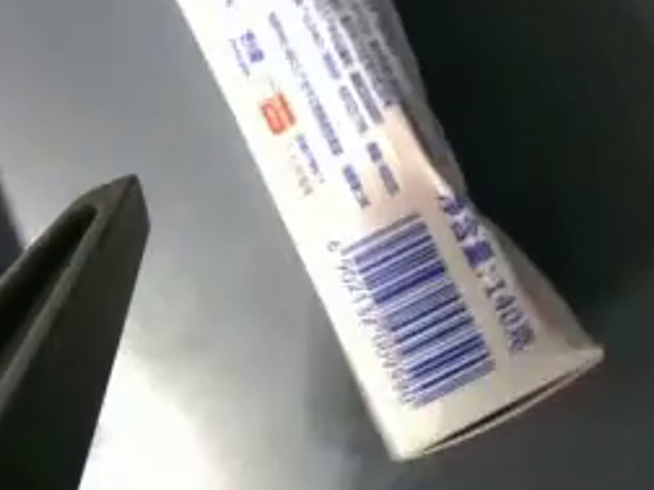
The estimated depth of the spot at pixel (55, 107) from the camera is 22.8 centimeters.
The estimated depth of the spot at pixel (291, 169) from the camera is 16.3 centimeters.
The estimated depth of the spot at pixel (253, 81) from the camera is 16.7 centimeters.
